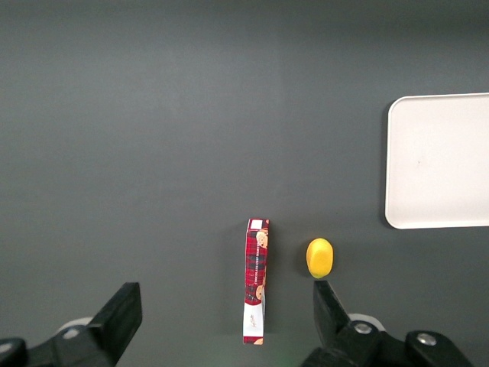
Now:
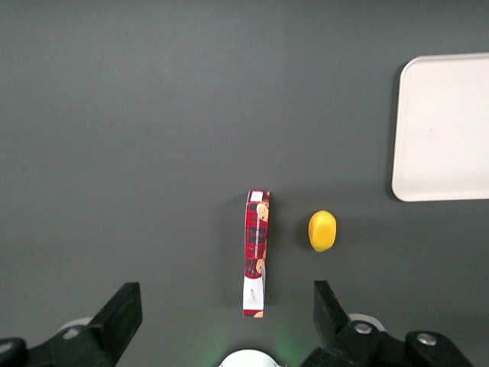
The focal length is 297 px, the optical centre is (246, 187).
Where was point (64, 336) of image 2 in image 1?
on the gripper
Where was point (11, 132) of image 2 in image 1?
[26, 163]
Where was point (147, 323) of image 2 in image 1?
[148, 350]
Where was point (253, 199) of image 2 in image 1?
[253, 227]
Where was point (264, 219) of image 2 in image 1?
[264, 246]
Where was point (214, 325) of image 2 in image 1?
[214, 353]
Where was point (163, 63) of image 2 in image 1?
[170, 101]
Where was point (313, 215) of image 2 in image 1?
[311, 243]
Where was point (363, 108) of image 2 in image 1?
[355, 141]
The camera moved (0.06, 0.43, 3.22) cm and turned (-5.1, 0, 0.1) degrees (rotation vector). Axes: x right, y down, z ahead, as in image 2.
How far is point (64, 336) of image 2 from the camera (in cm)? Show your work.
Same point in image 1: it moves with the camera, so can't triangulate
Depth ~ 10.2 cm
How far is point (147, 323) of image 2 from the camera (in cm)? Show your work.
Same point in image 1: (148, 350)
Lens distortion: small
Corrected for the turn = (148, 350) rotated by (5.1, 0, -0.1) degrees = (152, 317)
Disparity in y = 317 - 323 = -6 px, too small to triangulate
Depth ~ 68.4 cm
